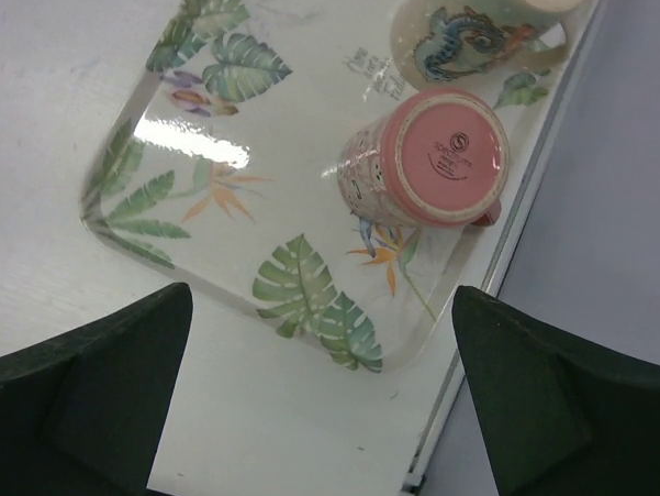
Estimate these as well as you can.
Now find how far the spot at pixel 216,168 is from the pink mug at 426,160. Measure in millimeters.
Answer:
Roughly 172 millimeters
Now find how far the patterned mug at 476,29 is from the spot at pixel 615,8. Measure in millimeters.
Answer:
Roughly 295 millimeters
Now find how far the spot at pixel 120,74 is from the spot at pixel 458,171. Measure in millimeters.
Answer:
Roughly 265 millimeters
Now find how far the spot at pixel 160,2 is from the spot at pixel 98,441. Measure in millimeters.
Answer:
Roughly 347 millimeters
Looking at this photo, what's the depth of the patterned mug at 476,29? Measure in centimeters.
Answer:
Roughly 27 centimeters
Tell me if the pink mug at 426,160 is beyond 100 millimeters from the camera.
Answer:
Yes
